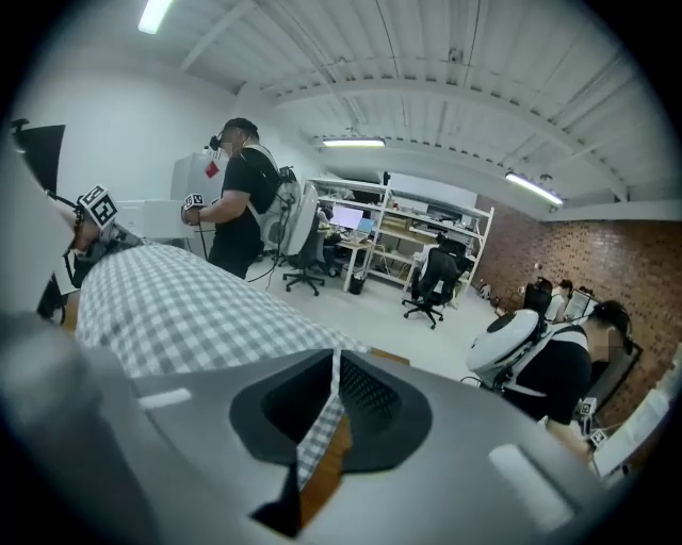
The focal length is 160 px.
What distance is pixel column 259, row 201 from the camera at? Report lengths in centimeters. 70.7 cm
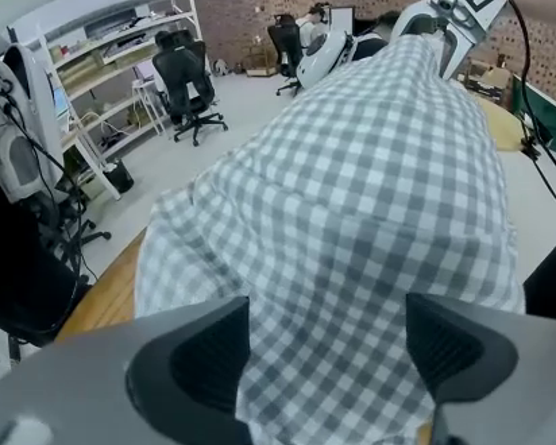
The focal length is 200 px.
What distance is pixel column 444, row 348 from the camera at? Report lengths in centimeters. 6.0 cm
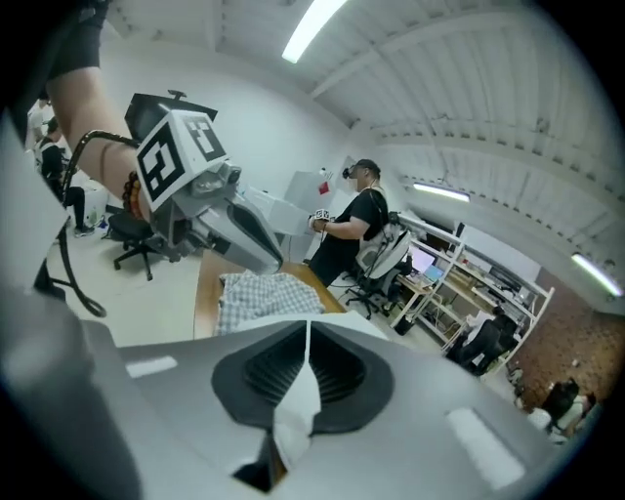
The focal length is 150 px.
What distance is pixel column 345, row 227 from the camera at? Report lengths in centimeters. 95.7 cm
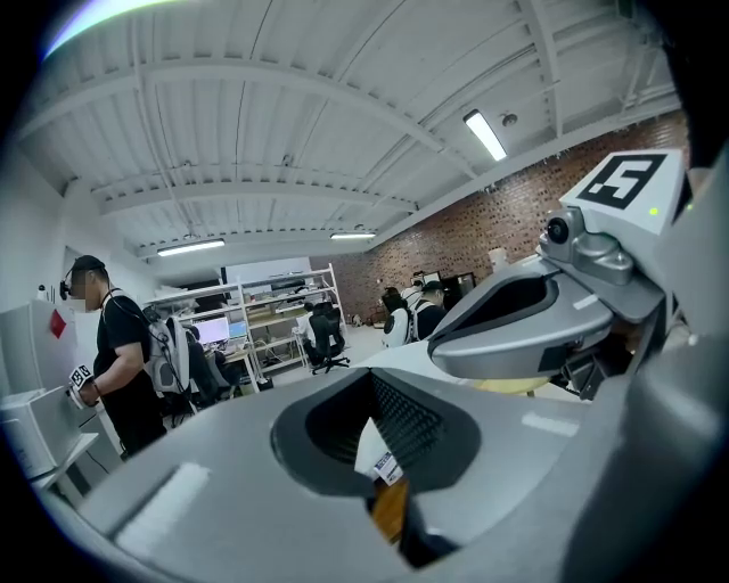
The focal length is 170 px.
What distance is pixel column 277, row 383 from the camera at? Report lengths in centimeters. 232.3 cm
